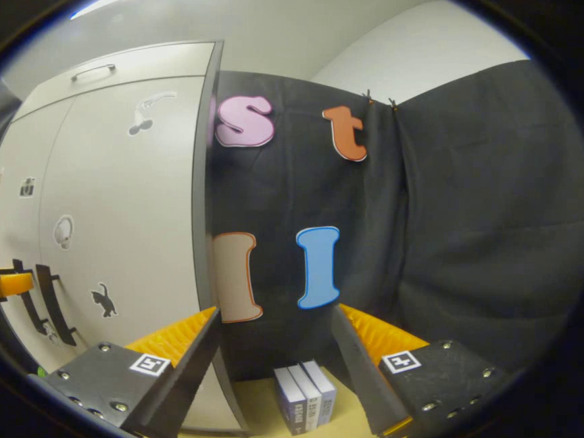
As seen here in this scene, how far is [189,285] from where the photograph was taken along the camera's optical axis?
230 millimetres

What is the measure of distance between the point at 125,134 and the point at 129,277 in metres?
0.224

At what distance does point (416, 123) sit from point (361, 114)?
0.258 m

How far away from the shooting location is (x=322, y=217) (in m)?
0.674

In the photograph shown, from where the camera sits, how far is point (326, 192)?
2.238ft

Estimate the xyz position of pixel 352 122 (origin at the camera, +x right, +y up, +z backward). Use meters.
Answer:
(0.246, 0.432, -0.748)

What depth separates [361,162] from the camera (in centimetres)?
74.1

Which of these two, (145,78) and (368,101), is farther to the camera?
(368,101)

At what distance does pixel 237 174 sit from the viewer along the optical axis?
0.579 meters

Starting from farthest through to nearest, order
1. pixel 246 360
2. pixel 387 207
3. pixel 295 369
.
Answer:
pixel 387 207 > pixel 246 360 > pixel 295 369

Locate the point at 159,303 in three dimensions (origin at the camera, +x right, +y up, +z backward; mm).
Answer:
(-165, -122, -214)

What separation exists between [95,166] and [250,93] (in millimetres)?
595

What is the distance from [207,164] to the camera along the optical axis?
0.268 meters

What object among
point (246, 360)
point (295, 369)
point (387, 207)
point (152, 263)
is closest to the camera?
point (152, 263)

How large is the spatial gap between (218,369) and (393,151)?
959 millimetres

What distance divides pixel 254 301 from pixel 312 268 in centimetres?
21.4

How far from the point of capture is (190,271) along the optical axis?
233 mm

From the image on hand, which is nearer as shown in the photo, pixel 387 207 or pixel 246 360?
pixel 246 360

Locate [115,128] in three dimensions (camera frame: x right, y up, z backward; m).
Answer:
(-0.251, 0.151, -0.205)

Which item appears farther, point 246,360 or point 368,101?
point 368,101

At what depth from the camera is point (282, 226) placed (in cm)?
62.7

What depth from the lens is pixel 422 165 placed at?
735 mm

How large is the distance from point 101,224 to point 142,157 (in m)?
0.116
